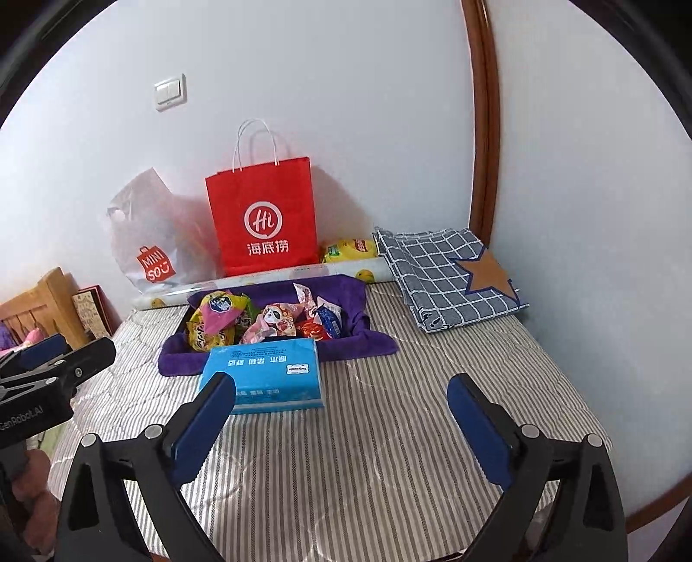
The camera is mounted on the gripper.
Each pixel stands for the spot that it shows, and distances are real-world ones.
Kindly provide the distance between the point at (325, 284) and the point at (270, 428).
12.8 inches.
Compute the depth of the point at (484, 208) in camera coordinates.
25.6 inches.
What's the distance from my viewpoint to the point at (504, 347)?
15.7 inches.
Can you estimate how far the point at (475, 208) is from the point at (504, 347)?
17.9 inches.
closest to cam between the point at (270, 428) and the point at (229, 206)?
The point at (270, 428).
